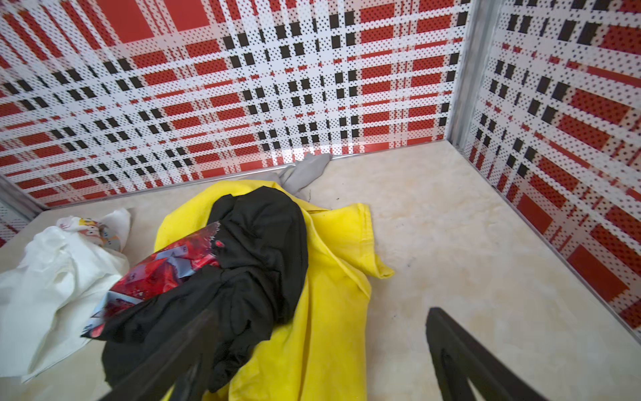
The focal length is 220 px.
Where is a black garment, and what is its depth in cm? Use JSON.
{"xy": [250, 291], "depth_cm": 23.1}
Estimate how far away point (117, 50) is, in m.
0.453
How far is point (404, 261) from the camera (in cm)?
35.0
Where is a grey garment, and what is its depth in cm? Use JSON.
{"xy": [299, 174], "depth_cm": 51.8}
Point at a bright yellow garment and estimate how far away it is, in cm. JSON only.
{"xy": [308, 364], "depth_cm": 22.0}
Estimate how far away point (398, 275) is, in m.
0.333
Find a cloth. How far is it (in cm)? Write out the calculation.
Location: (72, 265)
Opposite edges: (65, 218), (65, 357)
Span in pixels = 357 - 218 = 139 px
Physical span: about 22.0 cm
Distance from the camera = focal length * physical span / span in pixels = 220 * 22.0 / 139 = 34.8 cm
